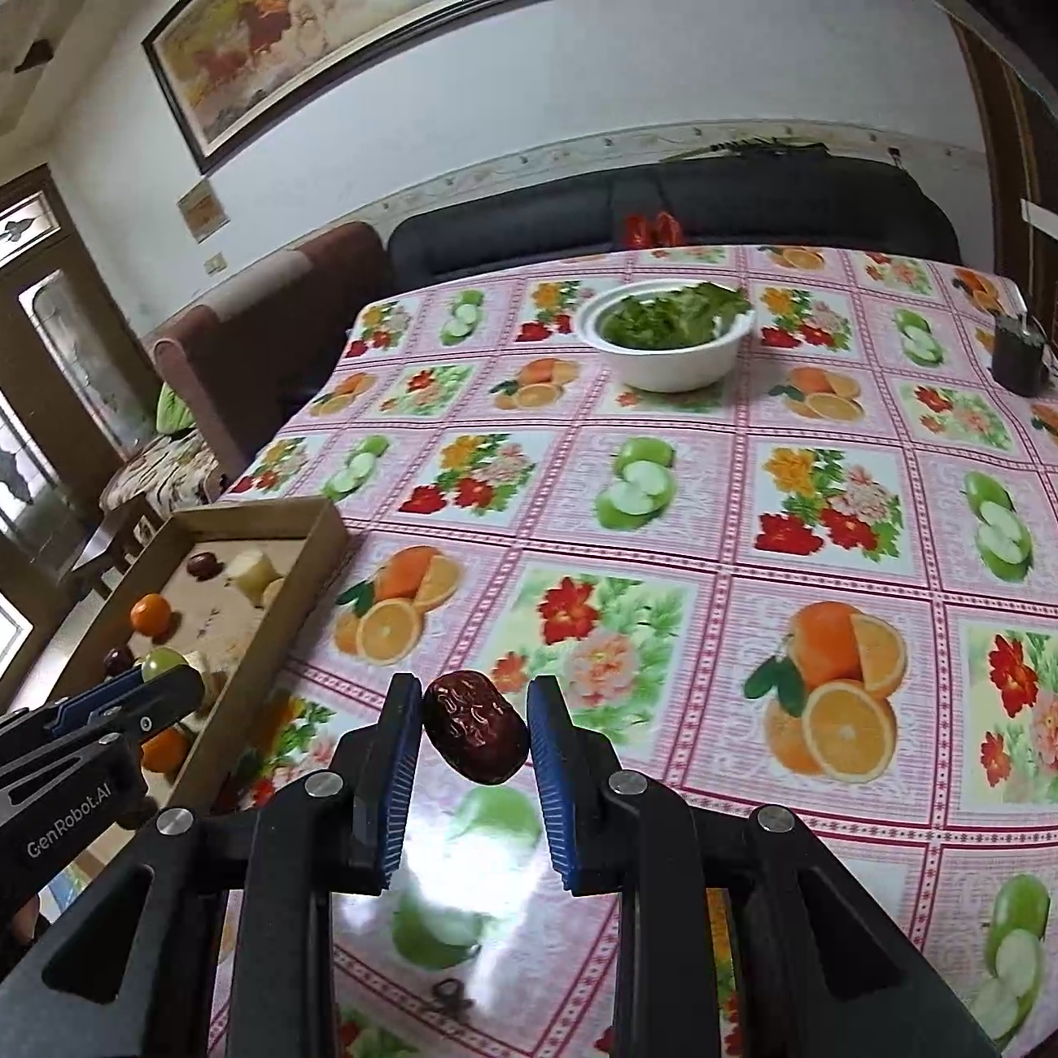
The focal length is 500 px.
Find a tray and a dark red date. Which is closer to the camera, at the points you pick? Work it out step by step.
Tray: pixel (287, 602), depth ≈ 29.8 cm
Dark red date: pixel (476, 737), depth ≈ 11.5 cm
Depths: 11.5 < 29.8
Answer: dark red date
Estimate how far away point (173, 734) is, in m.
0.24
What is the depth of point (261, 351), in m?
1.35
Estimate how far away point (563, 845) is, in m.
0.07
